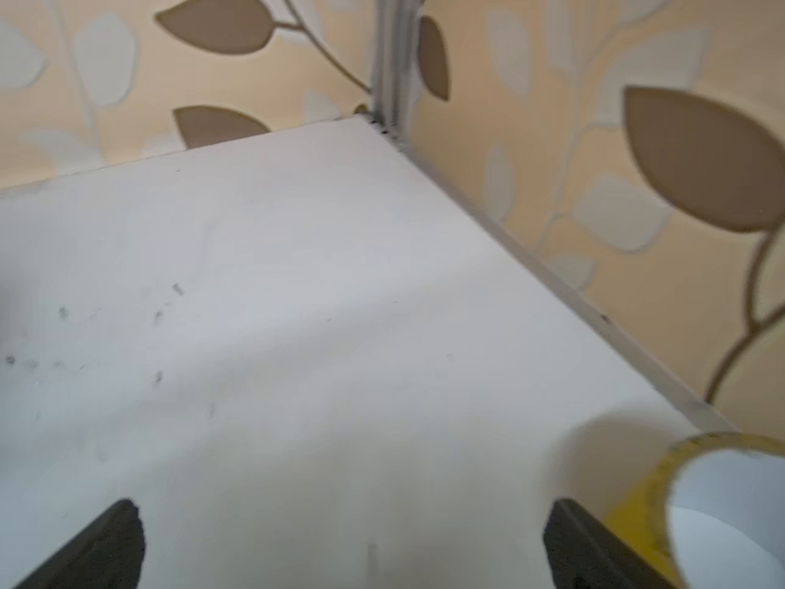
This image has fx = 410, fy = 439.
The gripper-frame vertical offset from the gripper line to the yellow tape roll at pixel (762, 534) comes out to 6 centimetres down.
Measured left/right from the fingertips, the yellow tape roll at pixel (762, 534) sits 17 centimetres to the right.
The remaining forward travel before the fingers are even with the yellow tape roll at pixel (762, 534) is 4 centimetres.
